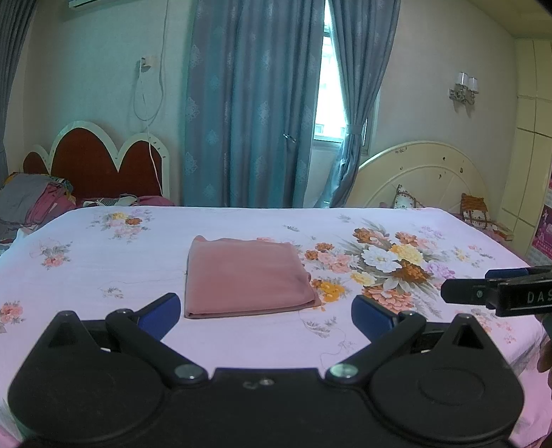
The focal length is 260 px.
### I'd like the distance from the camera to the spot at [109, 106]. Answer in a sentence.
The range from the camera to the spot at [109, 106] is 146 centimetres.

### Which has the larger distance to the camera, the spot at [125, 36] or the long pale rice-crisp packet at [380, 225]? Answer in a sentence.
I don't see any long pale rice-crisp packet in this image.

